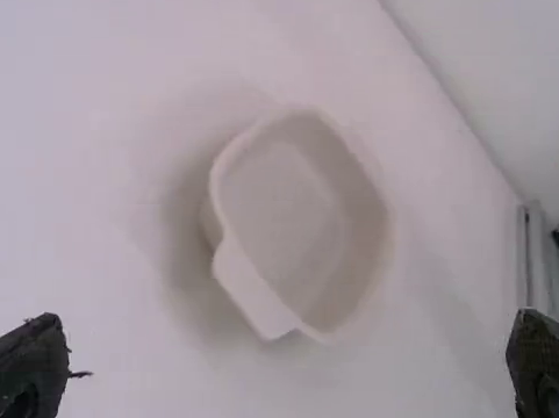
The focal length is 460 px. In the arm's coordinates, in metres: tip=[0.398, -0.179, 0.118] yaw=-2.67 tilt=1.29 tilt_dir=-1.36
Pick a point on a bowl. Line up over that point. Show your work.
Bowl: pixel (298, 228)
Going straight down, the gripper lands: below the image
Error right in the image ~ 0.140 m
Error up in the image ~ 0.171 m
Image right, in the arm's axes = (cos(yaw), sin(yaw)) = (cos(-2.67), sin(-2.67)) = (-0.891, -0.454)
Image up, in the arm's axes = (-sin(yaw), cos(yaw)) = (0.454, -0.891)
Move = error right * image right + error up * image up = 0.140 * (-0.891, -0.454) + 0.171 * (0.454, -0.891) = (-0.047, -0.216) m
Goal = tip + move = (0.398, -0.179) + (-0.047, -0.216) = (0.351, -0.395) m
Length of the move = sqrt((-0.047)**2 + (-0.216)**2) = 0.221 m
Already lined up (within 0.02 m)? 0.221 >= 0.02, so no
